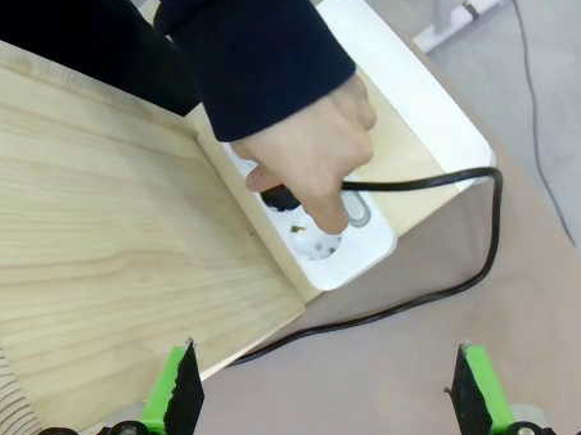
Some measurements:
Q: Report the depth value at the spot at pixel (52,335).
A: 13.9 centimetres.
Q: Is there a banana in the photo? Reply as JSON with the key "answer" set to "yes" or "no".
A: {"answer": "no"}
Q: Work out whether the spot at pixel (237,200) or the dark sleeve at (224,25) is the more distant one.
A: The spot at pixel (237,200).
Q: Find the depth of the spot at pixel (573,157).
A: 115.3 centimetres.
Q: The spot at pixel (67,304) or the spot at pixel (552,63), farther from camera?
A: The spot at pixel (552,63).
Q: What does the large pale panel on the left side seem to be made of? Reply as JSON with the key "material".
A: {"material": "wood"}
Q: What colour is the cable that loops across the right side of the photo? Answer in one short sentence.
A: The cable is black.
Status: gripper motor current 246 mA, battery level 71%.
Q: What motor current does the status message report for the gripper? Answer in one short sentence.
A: The gripper motor current is 246 mA.
